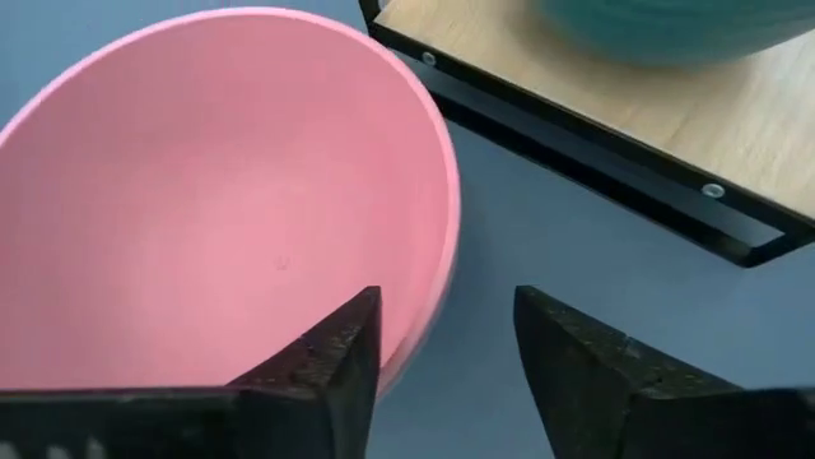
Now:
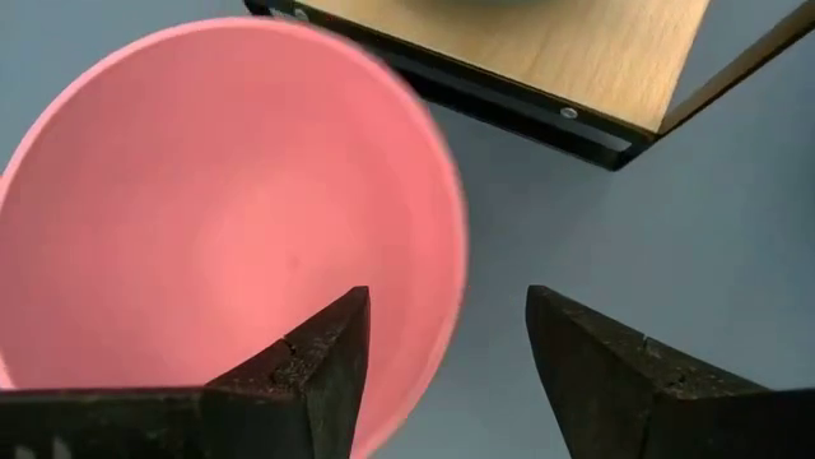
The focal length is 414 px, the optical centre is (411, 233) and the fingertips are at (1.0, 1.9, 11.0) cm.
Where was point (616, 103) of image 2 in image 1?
[774, 186]
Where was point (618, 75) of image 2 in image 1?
[776, 157]
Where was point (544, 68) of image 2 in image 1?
[689, 139]
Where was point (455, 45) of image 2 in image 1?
[592, 104]
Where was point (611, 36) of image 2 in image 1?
[769, 116]
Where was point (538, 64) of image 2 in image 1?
[682, 134]
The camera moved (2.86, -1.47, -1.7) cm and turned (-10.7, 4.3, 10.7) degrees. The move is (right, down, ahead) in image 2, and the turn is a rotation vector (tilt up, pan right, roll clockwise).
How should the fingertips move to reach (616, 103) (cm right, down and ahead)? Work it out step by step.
Same point in image 1: (774, 186)
Lens distortion: small
Without the rotation = (774, 186) rotated by (10.7, -4.3, -10.7) degrees = (718, 46)
Disparity in x = 718 - 616 = 102 px
Pixels from centre = 718 - 411 = 307 px
Depth = (focal length × move right - pixels from centre × move ahead) / disparity = (414 × 2.86 - 307 × (-1.7)) / 102 = (1184.04 - (-521.9)) / 102 = 1705.94 / 102 = 16.7 cm
Right of the camera = (x - centre x) × depth / focal length = (616 - 411) × 16.7 / 414 = 8.3 cm
Down from the camera = (y - centre y) × depth / focal length = (103 - 233) × 16.7 / 414 = -5.2 cm
From the fingertips = (right, down, depth) - fingertips = (8.3, -5.2, 16.7) - (1.0, 1.9, 11.0) = (7.3, -7.1, 5.7) cm
Between the fingers? no
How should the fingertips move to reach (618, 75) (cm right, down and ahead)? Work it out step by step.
Same point in image 1: (776, 157)
Lens distortion: small
Without the rotation = (776, 157) rotated by (10.7, -4.3, -10.7) degrees = (719, 15)
Disparity in x = 719 - 618 = 101 px
Pixels from centre = 719 - 411 = 308 px
Depth = (focal length × move right - pixels from centre × move ahead) / disparity = (414 × 2.86 - 308 × (-1.7)) / 101 = (1184.04 - (-523.6)) / 101 = 1707.64 / 101 = 16.9 cm
Right of the camera = (x - centre x) × depth / focal length = (618 - 411) × 16.9 / 414 = 8.4 cm
Down from the camera = (y - centre y) × depth / focal length = (75 - 233) × 16.9 / 414 = -6.4 cm
From the fingertips = (right, down, depth) - fingertips = (8.4, -6.4, 16.9) - (1.0, 1.9, 11.0) = (7.4, -8.3, 5.9) cm
Between the fingers? no
